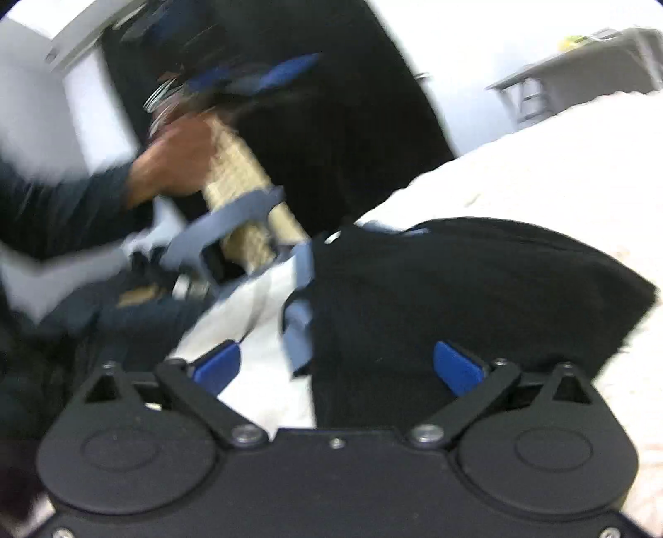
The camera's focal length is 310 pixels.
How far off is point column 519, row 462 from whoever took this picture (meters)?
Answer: 0.05
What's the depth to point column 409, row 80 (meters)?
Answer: 1.36
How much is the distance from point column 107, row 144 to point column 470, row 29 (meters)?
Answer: 2.53
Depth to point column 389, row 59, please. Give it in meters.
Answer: 1.31
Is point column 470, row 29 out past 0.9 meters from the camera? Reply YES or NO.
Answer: YES
